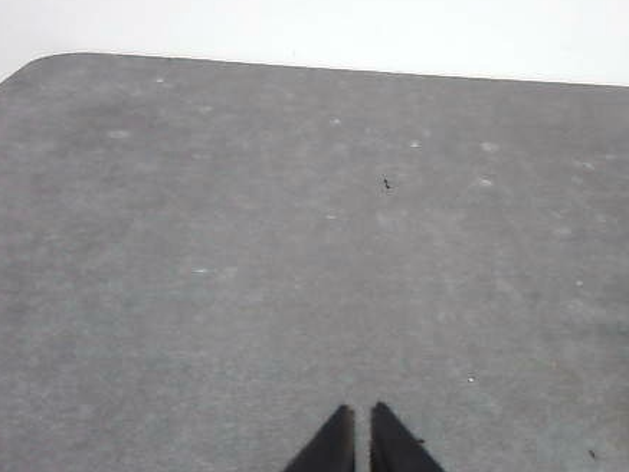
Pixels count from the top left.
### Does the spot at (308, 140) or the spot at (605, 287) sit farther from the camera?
My answer is the spot at (308, 140).

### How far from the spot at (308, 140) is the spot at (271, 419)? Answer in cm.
Roughly 31.4 centimetres.

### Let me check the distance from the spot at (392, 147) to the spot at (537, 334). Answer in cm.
~25.2 centimetres

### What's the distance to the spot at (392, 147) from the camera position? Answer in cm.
54.8 centimetres or so.

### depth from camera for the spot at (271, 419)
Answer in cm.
Roughly 28.2 centimetres from the viewpoint.

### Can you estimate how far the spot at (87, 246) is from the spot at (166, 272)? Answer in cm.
~5.7 centimetres

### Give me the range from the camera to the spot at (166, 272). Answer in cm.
About 37.8 centimetres.

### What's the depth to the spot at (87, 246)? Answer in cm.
The depth is 40.0 centimetres.

